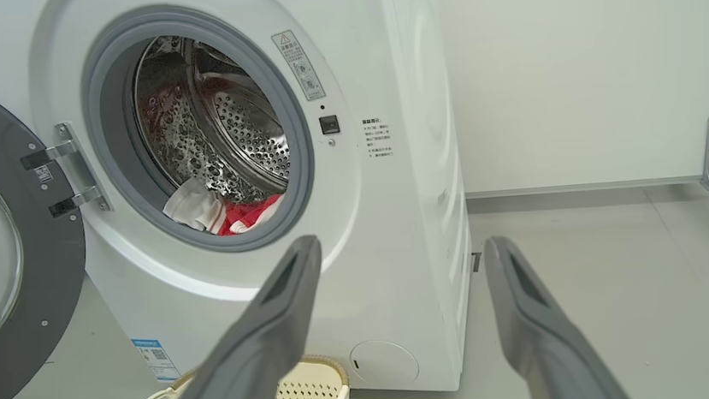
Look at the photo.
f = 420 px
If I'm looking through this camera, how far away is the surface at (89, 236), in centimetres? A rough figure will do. 64 cm
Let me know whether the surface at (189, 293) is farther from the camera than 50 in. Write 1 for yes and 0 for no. 0
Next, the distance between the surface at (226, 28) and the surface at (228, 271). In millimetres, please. 334 mm
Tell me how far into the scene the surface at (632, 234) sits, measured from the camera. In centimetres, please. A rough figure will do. 88 cm
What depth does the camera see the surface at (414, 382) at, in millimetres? 612 mm
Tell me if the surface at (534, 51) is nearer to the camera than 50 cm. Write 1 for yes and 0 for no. 0
